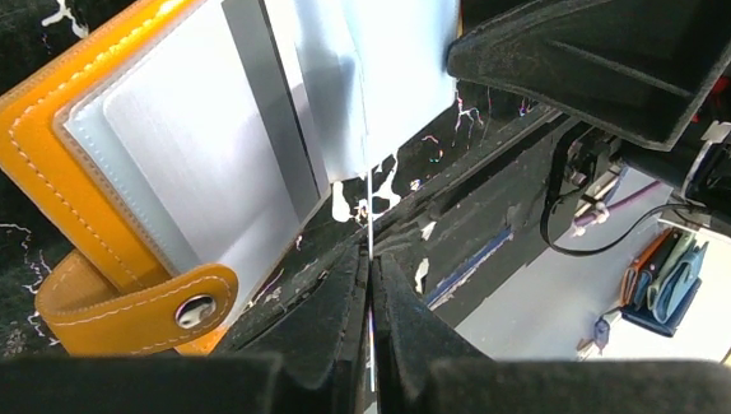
Quick sanity check: the spot at pixel (425,247) more than 39cm out from the camera?
Answer:
No.
Quick sanity check: the spot at pixel (511,243) more than 20cm out from the camera?
Answer:
Yes.
Quick sanity check: the spot at pixel (319,201) more than 29cm out from the camera?
Answer:
No.
Quick sanity check: the spot at pixel (576,19) more than 10cm out from the camera?
Answer:
Yes.
Quick sanity check: the spot at pixel (1,307) more than 7.2cm out from the camera?
Answer:
Yes.
